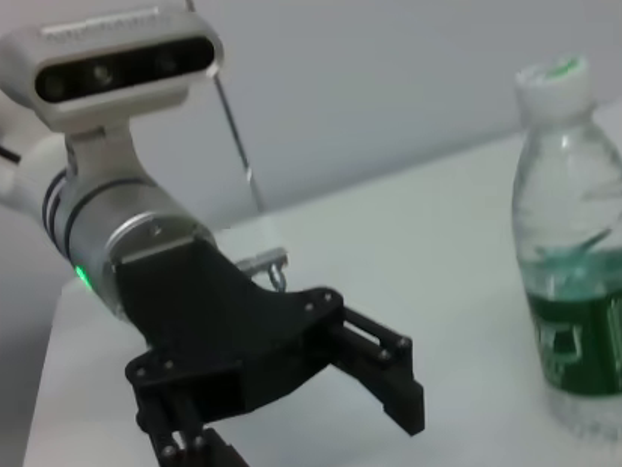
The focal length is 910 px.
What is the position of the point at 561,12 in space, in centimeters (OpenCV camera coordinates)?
(23.4, -20.7, 84.6)

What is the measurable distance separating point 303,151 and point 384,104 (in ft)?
0.29

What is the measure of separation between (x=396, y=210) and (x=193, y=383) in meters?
0.47

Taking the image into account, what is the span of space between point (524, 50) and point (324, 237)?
27.5 cm

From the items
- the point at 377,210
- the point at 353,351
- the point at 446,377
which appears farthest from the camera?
the point at 377,210

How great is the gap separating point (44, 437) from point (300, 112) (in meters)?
0.39

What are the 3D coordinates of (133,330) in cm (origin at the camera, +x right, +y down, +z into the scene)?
(-13.2, 7.3, 69.6)

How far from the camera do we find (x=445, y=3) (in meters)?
0.83

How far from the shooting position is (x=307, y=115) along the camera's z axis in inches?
33.50

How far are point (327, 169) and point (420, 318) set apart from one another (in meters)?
0.31

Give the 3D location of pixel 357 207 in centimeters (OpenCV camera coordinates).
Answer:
(4.1, -2.3, 80.7)

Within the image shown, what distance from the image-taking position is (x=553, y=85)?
0.37 m

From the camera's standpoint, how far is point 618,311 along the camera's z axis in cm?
38.9

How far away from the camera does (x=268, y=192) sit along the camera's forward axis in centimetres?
87.2

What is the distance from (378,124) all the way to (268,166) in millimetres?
111

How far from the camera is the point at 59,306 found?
0.79 m

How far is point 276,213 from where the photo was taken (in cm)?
85.2

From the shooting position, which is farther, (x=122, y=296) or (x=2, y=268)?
(x=2, y=268)

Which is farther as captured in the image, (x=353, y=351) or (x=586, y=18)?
(x=586, y=18)

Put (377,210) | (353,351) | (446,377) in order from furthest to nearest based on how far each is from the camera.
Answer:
(377,210), (446,377), (353,351)

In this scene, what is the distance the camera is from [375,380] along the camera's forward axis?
0.34m

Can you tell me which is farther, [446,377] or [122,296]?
[446,377]

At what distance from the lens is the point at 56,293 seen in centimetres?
86.8
